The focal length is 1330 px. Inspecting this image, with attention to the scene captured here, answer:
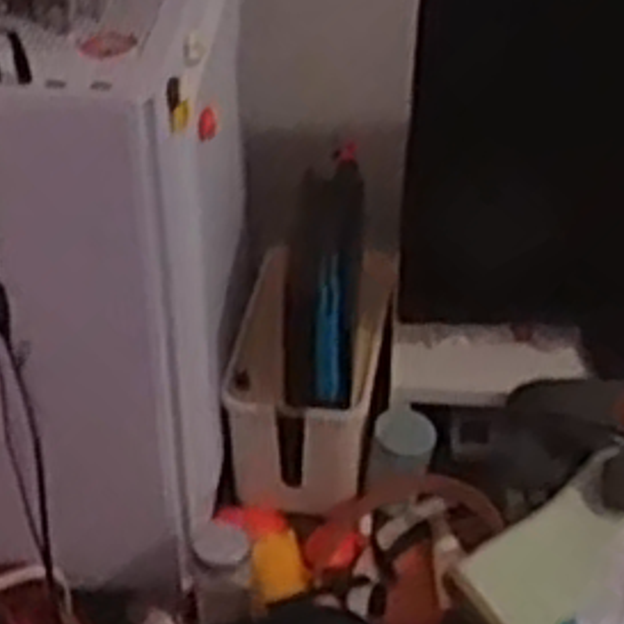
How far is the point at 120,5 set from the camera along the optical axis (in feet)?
2.94

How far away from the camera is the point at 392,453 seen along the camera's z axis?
1061 mm

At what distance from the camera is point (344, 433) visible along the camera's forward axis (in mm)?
1046

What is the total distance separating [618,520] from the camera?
1009 mm

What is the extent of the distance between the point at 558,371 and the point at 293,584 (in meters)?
0.28

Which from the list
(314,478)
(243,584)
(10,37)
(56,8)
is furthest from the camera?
(314,478)

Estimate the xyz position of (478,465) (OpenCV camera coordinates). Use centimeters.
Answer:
(14.4, 13.2, 114.5)

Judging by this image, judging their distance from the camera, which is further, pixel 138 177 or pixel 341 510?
pixel 341 510

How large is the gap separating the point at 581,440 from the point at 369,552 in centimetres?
19.3

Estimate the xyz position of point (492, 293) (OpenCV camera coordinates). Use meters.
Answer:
(0.201, -0.020, 1.477)

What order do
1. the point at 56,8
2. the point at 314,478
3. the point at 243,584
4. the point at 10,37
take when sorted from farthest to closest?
1. the point at 314,478
2. the point at 243,584
3. the point at 56,8
4. the point at 10,37

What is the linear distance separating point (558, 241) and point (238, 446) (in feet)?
1.57

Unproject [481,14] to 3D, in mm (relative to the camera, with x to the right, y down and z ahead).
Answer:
(130, -228, 1025)

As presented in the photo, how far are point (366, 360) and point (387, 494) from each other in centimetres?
12.6

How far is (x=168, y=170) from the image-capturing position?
84.0cm

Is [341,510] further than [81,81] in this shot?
Yes

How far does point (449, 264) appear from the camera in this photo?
1426 millimetres

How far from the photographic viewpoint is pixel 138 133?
2.576ft

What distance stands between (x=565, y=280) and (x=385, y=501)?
44.1cm

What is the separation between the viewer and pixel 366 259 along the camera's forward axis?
3.864 ft

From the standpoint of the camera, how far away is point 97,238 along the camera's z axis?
2.675ft

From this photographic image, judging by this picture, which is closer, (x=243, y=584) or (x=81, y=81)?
(x=81, y=81)

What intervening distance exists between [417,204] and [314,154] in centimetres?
27.2
